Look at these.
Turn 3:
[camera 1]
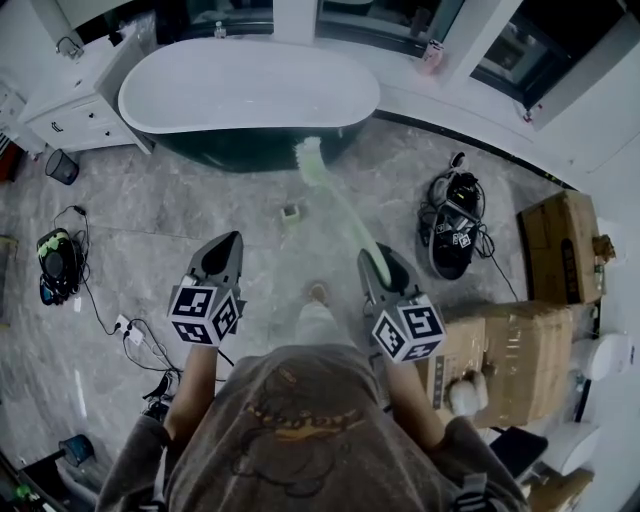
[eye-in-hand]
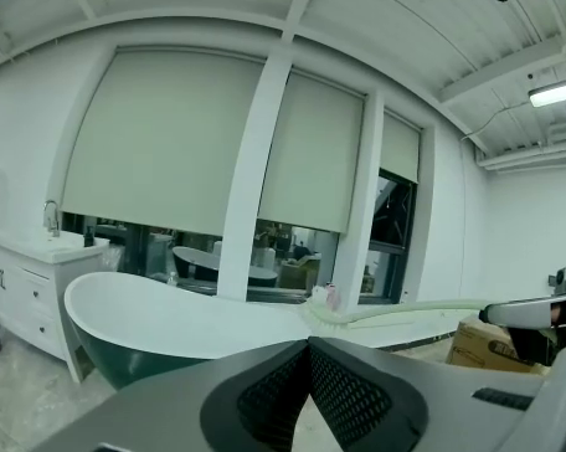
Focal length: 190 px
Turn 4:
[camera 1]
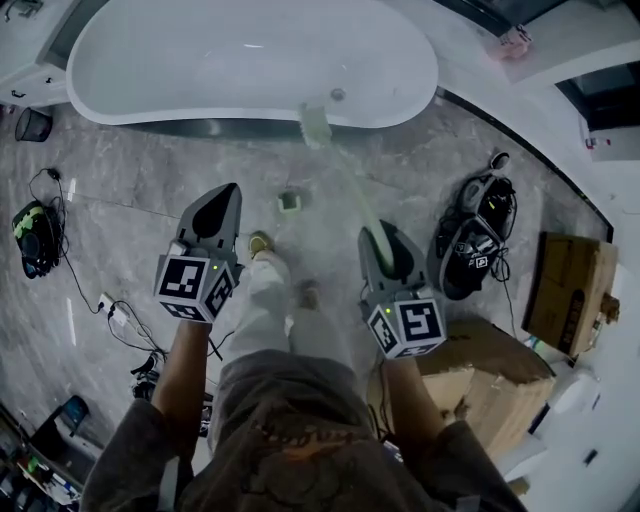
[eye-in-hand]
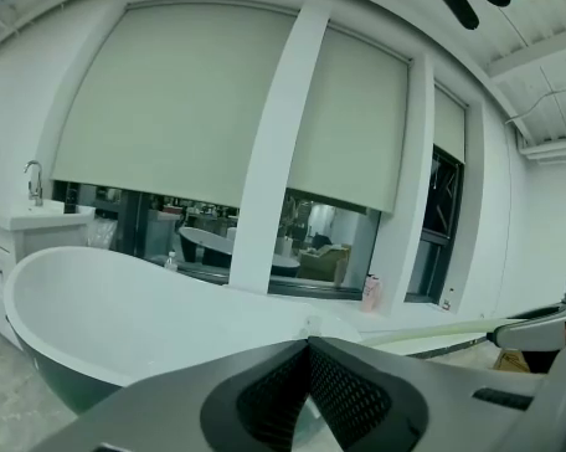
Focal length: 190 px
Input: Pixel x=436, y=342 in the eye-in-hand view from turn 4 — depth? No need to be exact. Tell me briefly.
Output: Approximately 109 centimetres.
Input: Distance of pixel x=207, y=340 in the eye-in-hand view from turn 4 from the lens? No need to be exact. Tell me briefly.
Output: Approximately 80 centimetres.
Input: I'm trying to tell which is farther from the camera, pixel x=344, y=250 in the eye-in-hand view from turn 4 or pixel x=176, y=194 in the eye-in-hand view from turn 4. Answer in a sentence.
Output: Pixel x=344, y=250 in the eye-in-hand view from turn 4 is deeper.
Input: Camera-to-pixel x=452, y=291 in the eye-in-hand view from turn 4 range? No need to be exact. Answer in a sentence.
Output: It's roughly 116 centimetres from the lens.
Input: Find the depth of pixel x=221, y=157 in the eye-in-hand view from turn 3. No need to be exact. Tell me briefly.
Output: Around 137 centimetres.
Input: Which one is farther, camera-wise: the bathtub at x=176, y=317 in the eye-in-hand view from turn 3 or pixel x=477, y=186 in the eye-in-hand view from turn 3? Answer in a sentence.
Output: Pixel x=477, y=186 in the eye-in-hand view from turn 3 is the farther one.
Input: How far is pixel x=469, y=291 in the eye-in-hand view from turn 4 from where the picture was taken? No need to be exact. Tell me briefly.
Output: Around 111 centimetres.
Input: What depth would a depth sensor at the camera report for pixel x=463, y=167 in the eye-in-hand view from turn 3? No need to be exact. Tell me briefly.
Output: Maybe 169 centimetres.
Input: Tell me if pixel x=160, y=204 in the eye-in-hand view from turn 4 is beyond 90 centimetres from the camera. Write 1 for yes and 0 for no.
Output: 1
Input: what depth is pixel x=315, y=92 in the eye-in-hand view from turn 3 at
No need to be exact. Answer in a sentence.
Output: It's 152 centimetres away.
